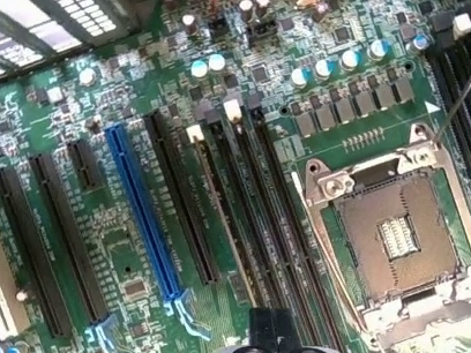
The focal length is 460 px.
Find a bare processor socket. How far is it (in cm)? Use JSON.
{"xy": [398, 240], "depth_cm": 22.9}
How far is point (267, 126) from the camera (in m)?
0.23
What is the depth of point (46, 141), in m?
0.23
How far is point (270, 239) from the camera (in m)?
0.23
